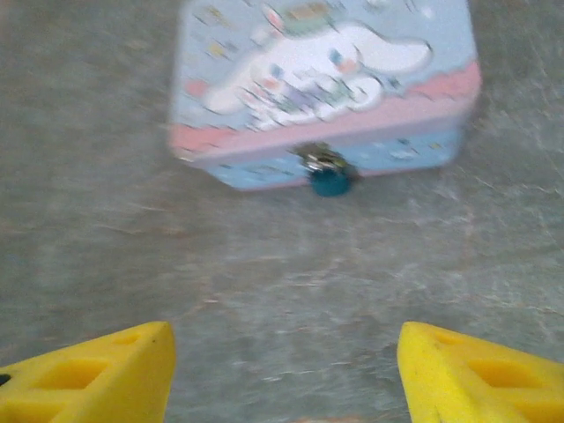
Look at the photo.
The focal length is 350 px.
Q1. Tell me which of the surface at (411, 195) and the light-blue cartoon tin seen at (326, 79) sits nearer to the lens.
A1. The light-blue cartoon tin seen at (326, 79)

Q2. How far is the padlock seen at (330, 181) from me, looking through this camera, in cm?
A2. 22.6 centimeters

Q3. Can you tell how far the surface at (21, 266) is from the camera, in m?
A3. 0.347 meters

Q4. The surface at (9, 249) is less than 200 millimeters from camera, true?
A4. No

